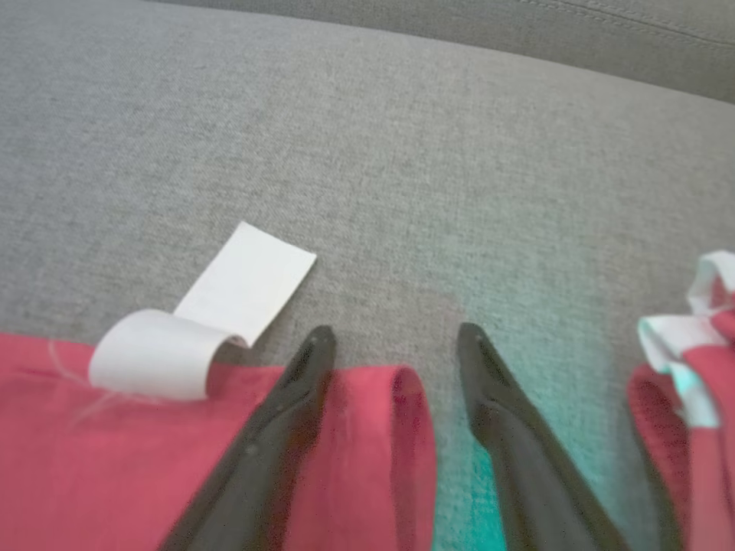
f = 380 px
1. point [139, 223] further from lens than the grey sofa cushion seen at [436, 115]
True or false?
false
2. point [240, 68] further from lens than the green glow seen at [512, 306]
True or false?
true
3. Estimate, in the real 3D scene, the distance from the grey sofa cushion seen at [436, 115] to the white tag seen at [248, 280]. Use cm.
Somewhere around 9.6 centimeters.
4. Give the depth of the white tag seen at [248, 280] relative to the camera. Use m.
I'd estimate 0.106 meters.
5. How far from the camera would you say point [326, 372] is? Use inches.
It's 3.5 inches away.
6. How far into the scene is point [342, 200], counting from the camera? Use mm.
It's roughly 123 millimeters from the lens.
